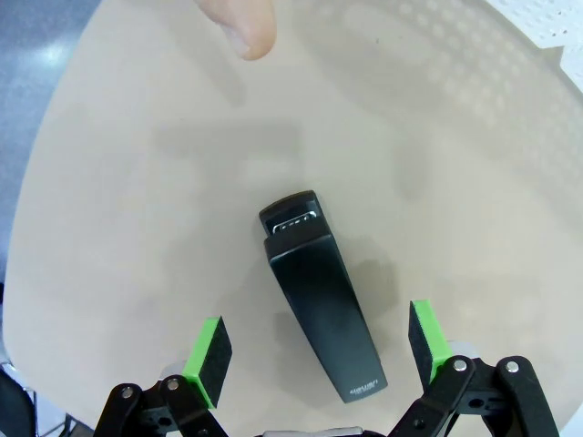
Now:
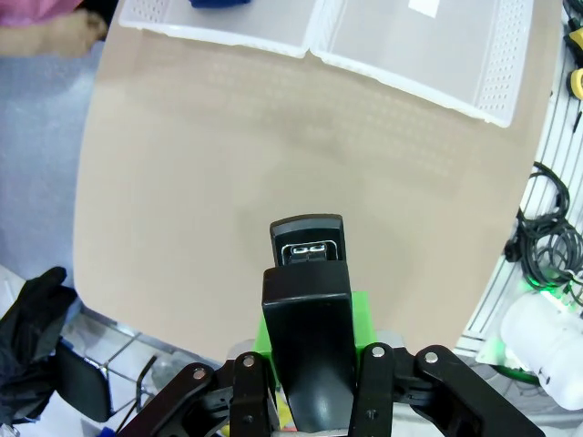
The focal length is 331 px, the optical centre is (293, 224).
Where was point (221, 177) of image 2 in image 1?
[392, 202]
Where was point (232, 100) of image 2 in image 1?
[443, 61]
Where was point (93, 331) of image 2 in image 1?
hidden
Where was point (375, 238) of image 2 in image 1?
[552, 329]
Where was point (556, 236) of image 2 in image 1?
out of view
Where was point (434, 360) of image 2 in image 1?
on the gripper
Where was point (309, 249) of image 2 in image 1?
moved
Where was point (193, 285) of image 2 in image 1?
[262, 399]
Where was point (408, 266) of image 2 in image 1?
[562, 363]
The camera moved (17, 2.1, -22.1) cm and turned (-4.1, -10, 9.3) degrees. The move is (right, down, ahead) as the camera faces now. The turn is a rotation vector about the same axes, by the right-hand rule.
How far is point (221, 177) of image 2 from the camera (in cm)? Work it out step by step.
Match in image 1: (392, 202)
Lens distortion: small
Without the rotation = (392, 202) rotated by (4.1, 10, -9.3) degrees = (453, 154)
Disparity in x = 453 - 221 = 232 px
Pixels from centre = 453 - 293 = 160 px
Depth = (focal length * move right - pixels from centre * move ahead) / disparity = (331 * 17 - 160 * (-22.1)) / 232 = (5627 - (-3536)) / 232 = 9163 / 232 = 39.5 cm
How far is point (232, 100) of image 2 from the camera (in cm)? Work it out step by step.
Match in image 1: (443, 61)
Lens distortion: too large to triangulate
Estimated depth ≈ 36.4 cm
